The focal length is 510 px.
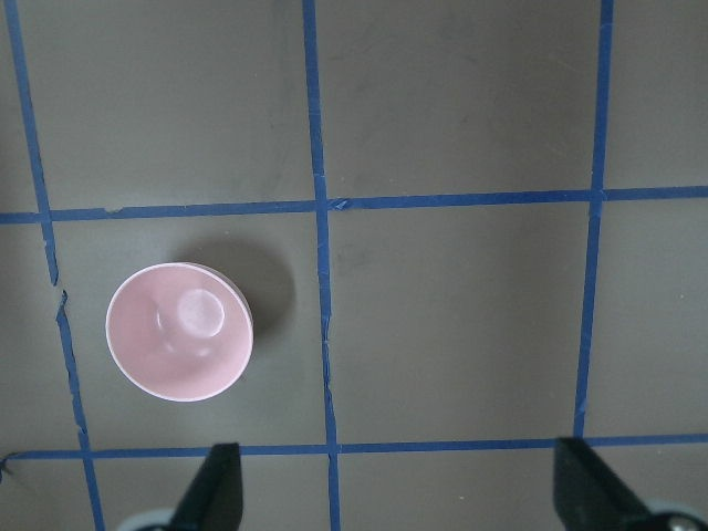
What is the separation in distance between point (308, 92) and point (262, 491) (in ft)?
1.25

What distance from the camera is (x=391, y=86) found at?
0.42 metres

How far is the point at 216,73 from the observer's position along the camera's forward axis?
16.48 inches

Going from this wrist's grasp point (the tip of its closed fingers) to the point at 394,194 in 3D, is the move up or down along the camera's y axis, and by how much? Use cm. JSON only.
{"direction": "up", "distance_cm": 12.0}

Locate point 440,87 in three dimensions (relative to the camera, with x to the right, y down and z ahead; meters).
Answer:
(0.069, -0.146, 0.418)

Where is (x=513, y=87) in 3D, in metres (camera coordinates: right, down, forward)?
(0.129, -0.146, 0.417)

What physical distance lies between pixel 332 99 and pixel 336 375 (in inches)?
9.67

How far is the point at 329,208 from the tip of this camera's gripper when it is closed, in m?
0.30

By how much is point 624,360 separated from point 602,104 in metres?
0.23

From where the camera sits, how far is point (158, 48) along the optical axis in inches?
16.34

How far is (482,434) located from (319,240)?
0.24 meters

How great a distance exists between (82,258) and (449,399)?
358 millimetres

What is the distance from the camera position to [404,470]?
50.0 cm

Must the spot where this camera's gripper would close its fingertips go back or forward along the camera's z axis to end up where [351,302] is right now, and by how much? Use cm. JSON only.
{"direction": "forward", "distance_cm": 30.1}

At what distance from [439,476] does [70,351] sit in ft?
1.22

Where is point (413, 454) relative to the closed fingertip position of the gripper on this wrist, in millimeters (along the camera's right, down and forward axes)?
(43, 122, 335)

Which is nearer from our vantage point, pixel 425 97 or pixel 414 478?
pixel 425 97

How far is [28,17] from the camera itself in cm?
41.1

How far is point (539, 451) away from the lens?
49.3cm

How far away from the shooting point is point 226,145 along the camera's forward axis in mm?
432

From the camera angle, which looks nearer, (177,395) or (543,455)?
(177,395)

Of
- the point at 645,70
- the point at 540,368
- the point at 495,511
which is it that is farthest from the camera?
the point at 495,511

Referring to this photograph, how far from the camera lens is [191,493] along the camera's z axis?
0.12 meters

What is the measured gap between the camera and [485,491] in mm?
504

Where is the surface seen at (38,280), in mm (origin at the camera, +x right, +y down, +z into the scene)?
(-287, 12, 463)

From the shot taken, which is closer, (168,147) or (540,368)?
(168,147)

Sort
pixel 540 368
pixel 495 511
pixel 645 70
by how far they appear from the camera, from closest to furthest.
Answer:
1. pixel 645 70
2. pixel 540 368
3. pixel 495 511
